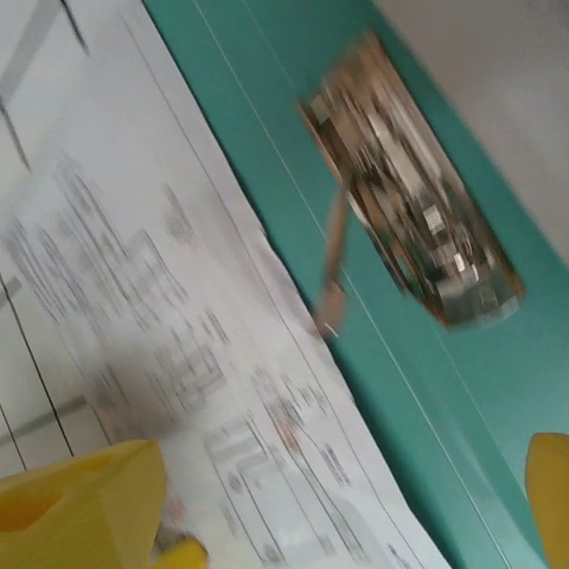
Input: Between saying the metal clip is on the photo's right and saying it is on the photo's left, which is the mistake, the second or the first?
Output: The second
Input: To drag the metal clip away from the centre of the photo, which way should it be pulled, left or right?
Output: Right
